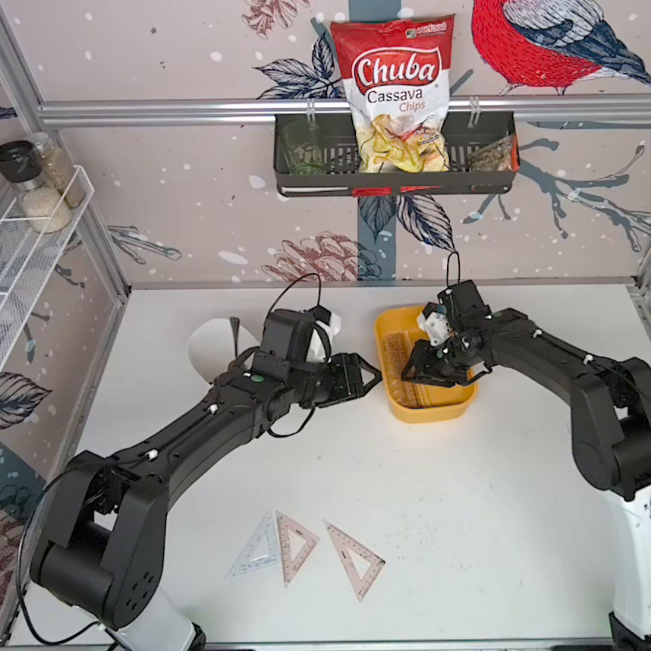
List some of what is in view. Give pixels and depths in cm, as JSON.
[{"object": "clear short stencil ruler", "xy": [526, 580], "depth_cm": 83.5}, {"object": "clear long stencil ruler", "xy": [395, 542], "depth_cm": 86.8}, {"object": "glass jar on shelf", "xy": [58, 168], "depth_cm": 86.3}, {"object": "red Chuba chips bag", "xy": [400, 89], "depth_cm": 83.3}, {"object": "clear triangle set square", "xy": [247, 564], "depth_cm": 85.0}, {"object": "black lid jar on shelf", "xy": [20, 161], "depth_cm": 78.5}]
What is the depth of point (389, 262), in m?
1.243
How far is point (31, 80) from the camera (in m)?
0.902
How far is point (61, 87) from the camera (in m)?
0.931
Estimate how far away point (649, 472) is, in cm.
61.6
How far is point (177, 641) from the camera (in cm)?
62.5
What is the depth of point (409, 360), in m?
0.981
